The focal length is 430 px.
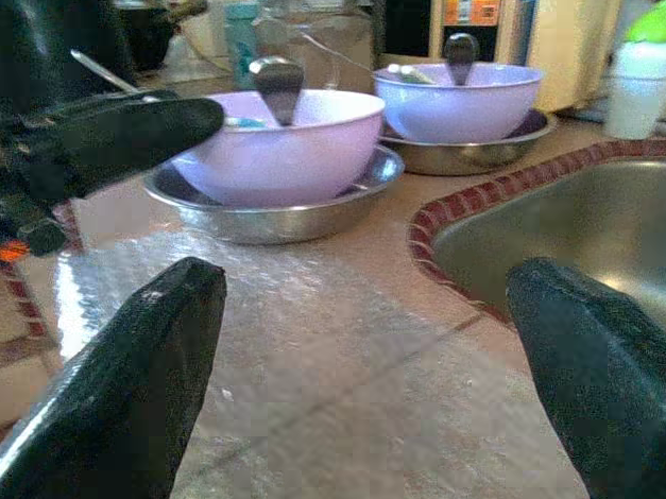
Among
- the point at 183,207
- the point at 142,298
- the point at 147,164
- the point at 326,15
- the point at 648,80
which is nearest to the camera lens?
the point at 142,298

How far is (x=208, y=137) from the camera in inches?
7.99

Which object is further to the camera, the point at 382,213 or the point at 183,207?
the point at 382,213

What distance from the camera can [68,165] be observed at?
17.0 cm

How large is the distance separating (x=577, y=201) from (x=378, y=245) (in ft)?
0.78

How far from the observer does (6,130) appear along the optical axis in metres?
0.17

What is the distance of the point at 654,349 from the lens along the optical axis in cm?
6.1

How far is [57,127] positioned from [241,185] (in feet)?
0.29

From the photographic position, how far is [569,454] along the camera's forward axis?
0.08m

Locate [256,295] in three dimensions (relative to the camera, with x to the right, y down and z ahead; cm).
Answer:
(-3.7, 2.2, 20.7)

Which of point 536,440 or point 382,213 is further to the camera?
point 382,213

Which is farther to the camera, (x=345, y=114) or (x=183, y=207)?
(x=345, y=114)

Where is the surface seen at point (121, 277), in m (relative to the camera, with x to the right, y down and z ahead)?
(-0.114, 0.015, 0.230)

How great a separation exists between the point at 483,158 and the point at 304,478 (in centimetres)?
26.3

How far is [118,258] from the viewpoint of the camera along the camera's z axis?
24.8 centimetres

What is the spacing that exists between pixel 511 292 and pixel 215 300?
0.218ft

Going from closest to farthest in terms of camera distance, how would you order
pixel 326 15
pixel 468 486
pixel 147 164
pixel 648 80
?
pixel 468 486
pixel 147 164
pixel 648 80
pixel 326 15

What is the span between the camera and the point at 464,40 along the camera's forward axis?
257 mm

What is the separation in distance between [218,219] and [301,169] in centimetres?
5.3

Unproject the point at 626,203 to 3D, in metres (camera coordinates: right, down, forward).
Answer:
(0.271, -0.043, 0.389)

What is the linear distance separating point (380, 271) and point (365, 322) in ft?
0.14

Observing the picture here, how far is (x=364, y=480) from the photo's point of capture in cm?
12.3

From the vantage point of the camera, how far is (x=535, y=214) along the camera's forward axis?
0.35 meters
